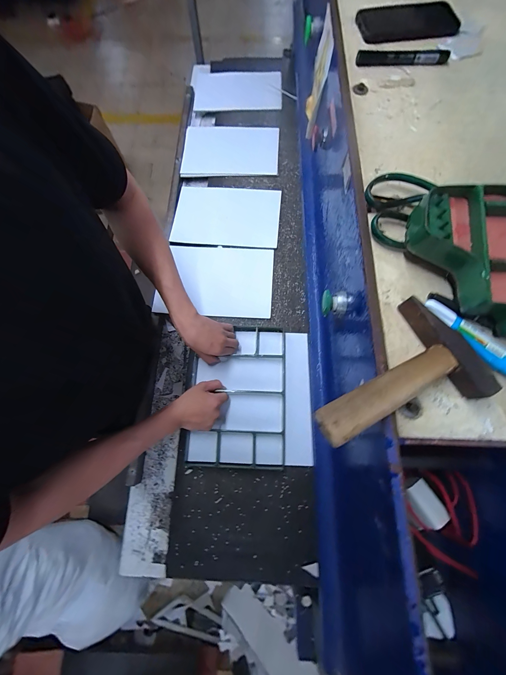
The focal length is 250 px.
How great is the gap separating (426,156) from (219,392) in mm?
518

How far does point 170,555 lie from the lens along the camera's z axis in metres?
0.487

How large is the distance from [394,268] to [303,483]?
446mm

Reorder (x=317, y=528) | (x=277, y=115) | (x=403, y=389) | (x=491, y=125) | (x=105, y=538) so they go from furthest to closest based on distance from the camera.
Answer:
(x=105, y=538) > (x=277, y=115) > (x=317, y=528) > (x=491, y=125) > (x=403, y=389)

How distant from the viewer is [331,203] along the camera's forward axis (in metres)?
0.422

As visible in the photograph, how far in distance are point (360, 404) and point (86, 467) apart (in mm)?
395

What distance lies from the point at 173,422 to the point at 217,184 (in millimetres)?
688

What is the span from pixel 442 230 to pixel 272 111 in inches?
32.95

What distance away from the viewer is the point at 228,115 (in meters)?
0.830

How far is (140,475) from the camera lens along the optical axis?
1.761 feet

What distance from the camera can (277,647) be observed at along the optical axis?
815 mm

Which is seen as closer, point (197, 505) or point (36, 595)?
point (197, 505)

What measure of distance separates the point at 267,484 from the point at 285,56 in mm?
1396

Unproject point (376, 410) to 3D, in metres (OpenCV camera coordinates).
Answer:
(0.106, 0.063, 0.212)

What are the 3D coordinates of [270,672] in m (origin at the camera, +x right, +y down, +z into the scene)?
(0.054, 1.045, 0.770)

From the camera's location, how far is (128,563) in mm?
501

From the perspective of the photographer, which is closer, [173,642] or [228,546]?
[228,546]

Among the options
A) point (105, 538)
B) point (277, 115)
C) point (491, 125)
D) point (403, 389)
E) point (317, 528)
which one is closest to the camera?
point (403, 389)

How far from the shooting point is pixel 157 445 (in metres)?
0.560

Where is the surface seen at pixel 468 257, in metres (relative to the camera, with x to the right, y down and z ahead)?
(0.217, -0.081, 0.248)

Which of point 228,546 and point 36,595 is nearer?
point 228,546

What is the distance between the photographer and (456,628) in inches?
13.04

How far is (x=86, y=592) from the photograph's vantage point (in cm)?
97.6
